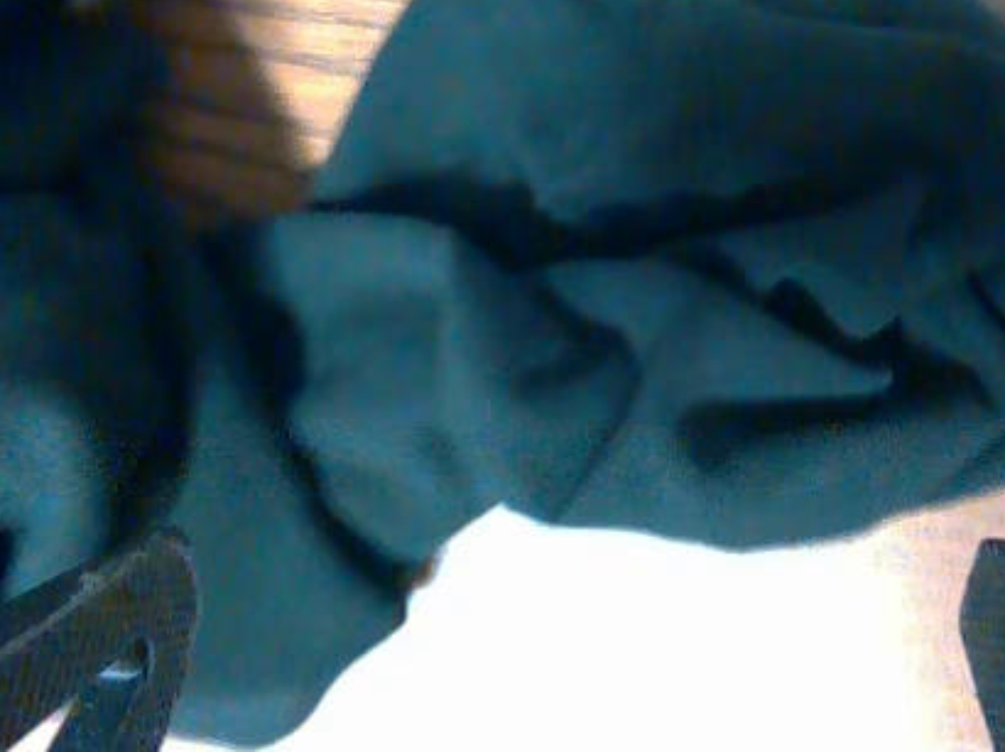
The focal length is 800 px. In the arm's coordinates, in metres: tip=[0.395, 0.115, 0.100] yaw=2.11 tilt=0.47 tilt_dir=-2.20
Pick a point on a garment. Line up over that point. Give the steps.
Garment: at (682, 290)
Where the gripper would land: (637, 496)
Error right in the picture ~ 0.007 m
Error up in the picture ~ 0.038 m
Picture right, in the arm's axes = (cos(yaw), sin(yaw)) = (cos(2.11), sin(2.11)) = (-0.513, 0.858)
Picture up, in the arm's axes = (-sin(yaw), cos(yaw)) = (-0.858, -0.513)
Move = error right * picture right + error up * picture up = 0.007 * (-0.513, 0.858) + 0.038 * (-0.858, -0.513) = (-0.036, -0.013) m
Goal = tip + move = (0.395, 0.115) + (-0.036, -0.013) = (0.359, 0.102) m
Length of the move = sqrt((-0.036)**2 + (-0.013)**2) = 0.038 m
Lined up before the move (within 0.02 m)? 0.038 >= 0.02, so no
